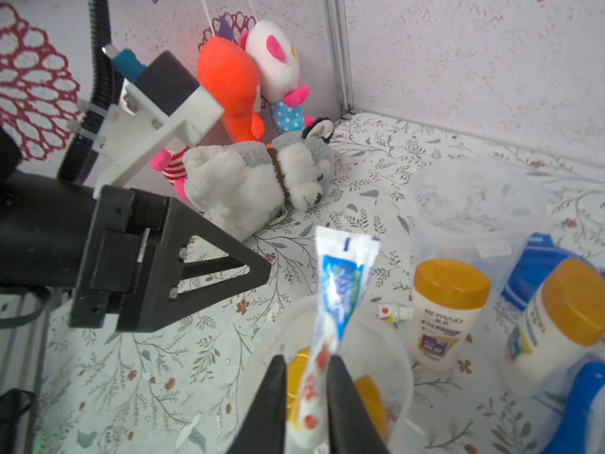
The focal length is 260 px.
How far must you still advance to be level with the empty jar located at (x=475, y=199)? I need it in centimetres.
Roughly 10.9 cm.
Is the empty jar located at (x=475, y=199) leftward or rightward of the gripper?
Right.
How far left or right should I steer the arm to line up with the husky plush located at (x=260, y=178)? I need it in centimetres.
6.9 cm to the left.
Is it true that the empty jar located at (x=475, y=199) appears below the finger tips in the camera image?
No.
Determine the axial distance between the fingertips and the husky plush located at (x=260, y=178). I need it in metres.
Roughly 0.298 m.
